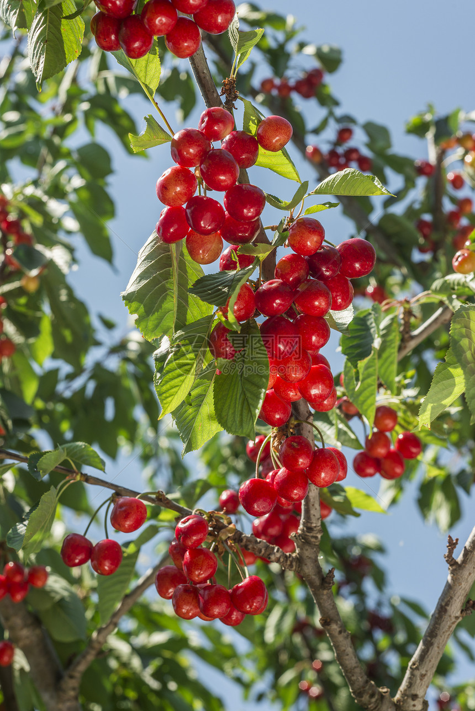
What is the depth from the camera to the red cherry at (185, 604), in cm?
139.5
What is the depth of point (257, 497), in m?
1.370
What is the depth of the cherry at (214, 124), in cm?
132.7
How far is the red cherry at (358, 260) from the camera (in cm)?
134.7
